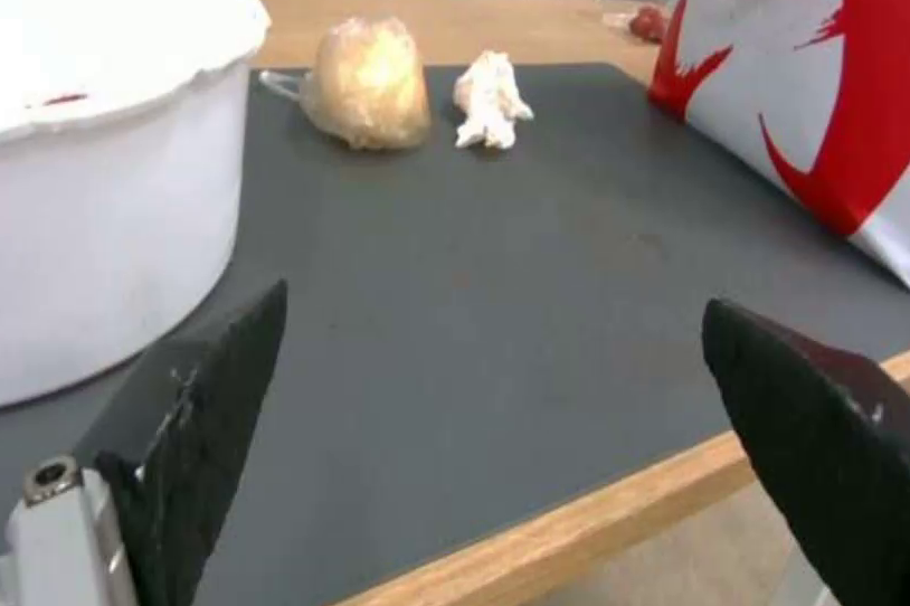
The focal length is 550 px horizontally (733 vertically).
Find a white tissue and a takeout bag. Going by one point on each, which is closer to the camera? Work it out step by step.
White tissue: pixel (486, 92), depth: about 42.3 cm
Takeout bag: pixel (826, 47), depth: about 35.7 cm
Comparison: 35.7 < 42.3
Closer to the camera: takeout bag
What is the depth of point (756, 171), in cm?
46.6
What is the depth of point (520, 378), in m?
0.257
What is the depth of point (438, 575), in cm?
18.7
